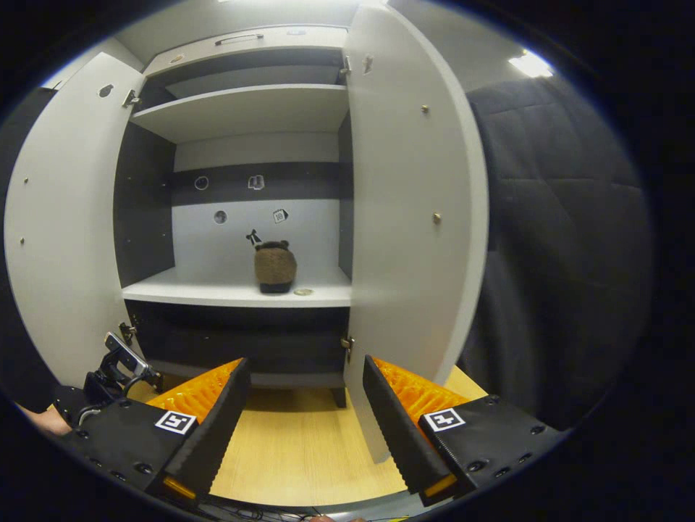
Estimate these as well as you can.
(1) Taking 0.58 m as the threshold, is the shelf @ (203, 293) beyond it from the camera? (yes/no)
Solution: no
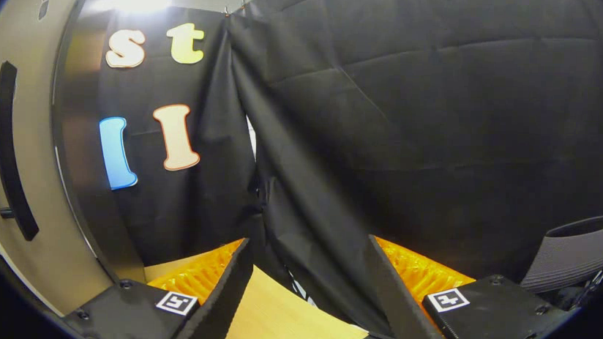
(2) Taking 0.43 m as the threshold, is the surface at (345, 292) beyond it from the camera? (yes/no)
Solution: yes
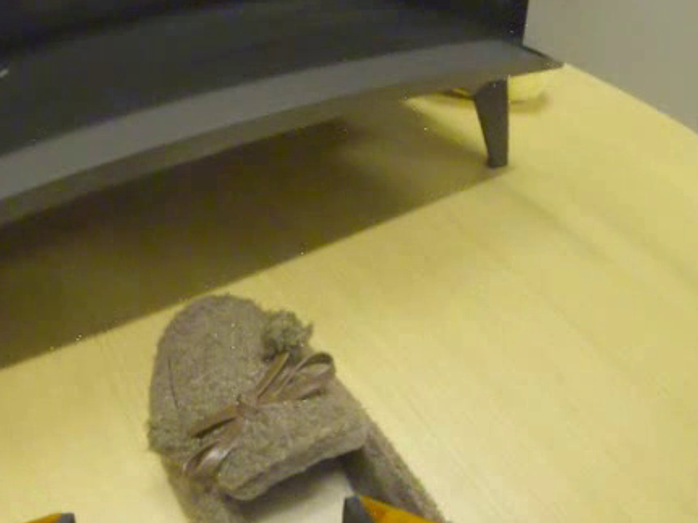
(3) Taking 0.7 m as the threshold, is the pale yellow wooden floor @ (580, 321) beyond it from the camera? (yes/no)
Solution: no
